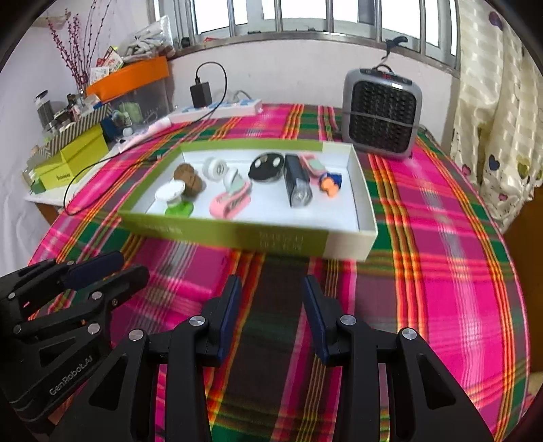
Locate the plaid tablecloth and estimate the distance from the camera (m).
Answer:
(441, 238), 0.168 m

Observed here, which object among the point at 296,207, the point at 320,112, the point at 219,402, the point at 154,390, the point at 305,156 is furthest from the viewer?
the point at 320,112

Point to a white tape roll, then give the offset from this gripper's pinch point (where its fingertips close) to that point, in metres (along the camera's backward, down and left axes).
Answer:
(216, 167), offset (-0.104, -0.107, 0.065)

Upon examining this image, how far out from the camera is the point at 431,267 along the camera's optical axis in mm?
149

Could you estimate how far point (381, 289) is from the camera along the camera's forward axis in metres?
0.143

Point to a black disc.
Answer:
(266, 167)

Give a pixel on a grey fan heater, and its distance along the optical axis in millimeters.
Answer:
(382, 116), 228 millimeters

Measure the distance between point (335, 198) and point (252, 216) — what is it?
9.0cm

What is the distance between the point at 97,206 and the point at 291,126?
0.373 meters

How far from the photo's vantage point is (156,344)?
0.215 ft

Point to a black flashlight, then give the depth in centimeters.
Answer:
[297,184], 19.0 centimeters

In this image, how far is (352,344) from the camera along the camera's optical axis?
64 millimetres

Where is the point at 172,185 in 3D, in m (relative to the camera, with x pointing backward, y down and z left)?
(-0.196, -0.044, 0.101)

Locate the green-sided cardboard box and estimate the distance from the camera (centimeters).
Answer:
(258, 235), 15.7 centimeters

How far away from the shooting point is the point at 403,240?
17.2cm

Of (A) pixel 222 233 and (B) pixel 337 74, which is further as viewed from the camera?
(B) pixel 337 74

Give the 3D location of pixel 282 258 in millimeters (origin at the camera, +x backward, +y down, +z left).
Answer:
(-169, 25, -10)

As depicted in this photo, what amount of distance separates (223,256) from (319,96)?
0.551 m

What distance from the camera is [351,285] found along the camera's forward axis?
0.488 feet

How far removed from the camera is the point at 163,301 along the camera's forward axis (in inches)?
5.80

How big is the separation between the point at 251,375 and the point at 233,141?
0.254 meters

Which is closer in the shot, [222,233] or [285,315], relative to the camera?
[285,315]

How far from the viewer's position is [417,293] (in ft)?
0.444
